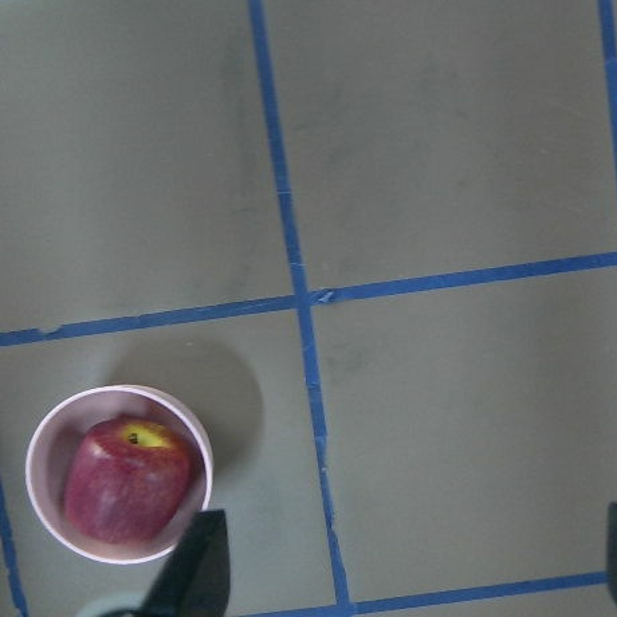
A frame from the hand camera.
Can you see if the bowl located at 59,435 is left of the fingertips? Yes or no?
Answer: Yes.
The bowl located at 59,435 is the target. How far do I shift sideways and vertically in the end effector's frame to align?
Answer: Left: 0.222 m, then down: 0.062 m.
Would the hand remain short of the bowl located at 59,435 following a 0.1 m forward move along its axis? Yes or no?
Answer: Yes.
